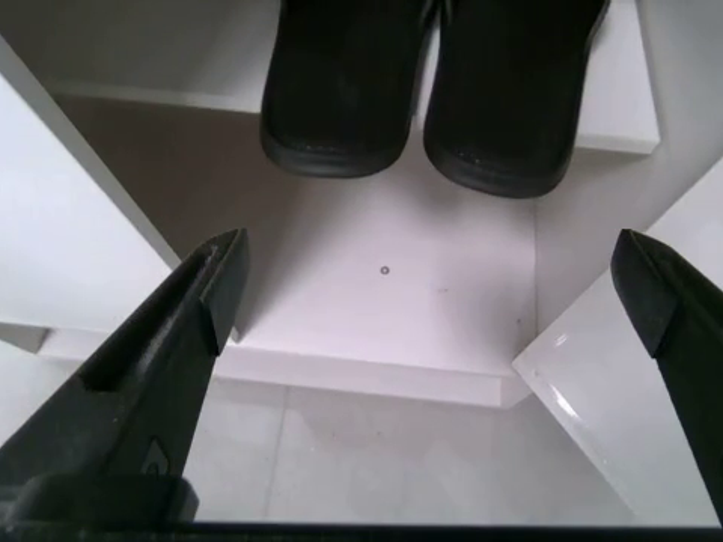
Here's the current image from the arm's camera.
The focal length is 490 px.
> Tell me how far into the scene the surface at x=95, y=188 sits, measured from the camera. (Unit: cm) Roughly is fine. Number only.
21
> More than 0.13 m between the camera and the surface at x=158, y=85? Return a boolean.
True
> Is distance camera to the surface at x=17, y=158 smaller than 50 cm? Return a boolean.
True
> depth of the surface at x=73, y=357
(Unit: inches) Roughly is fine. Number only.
22
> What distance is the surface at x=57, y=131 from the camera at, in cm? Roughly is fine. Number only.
18
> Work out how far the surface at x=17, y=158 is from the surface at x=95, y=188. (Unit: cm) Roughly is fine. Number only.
3
